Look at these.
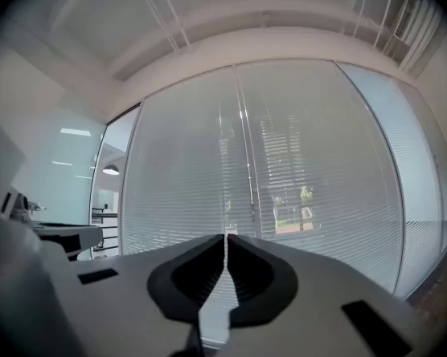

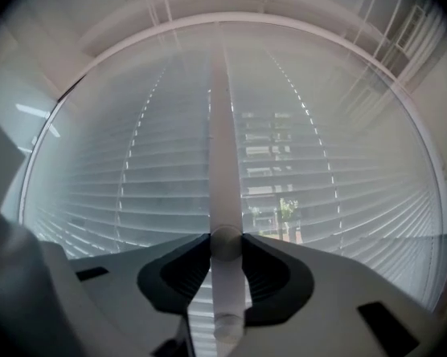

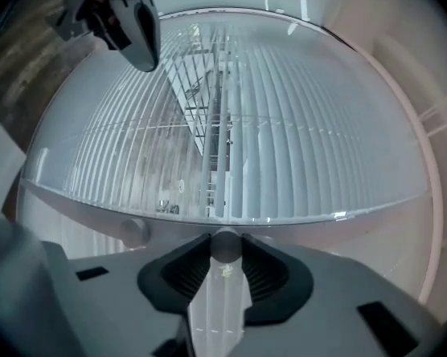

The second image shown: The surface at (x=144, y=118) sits 20.9 cm from the camera.
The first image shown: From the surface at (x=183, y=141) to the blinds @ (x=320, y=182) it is 107.3 cm.
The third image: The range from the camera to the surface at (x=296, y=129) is 17.9 cm.
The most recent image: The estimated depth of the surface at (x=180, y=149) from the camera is 17.6 cm.
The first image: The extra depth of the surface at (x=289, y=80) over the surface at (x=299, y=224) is 23.3 cm.
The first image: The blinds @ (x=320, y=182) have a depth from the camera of 65.2 cm.
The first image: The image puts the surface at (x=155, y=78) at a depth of 150.6 cm.
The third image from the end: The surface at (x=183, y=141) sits 99.1 cm from the camera.
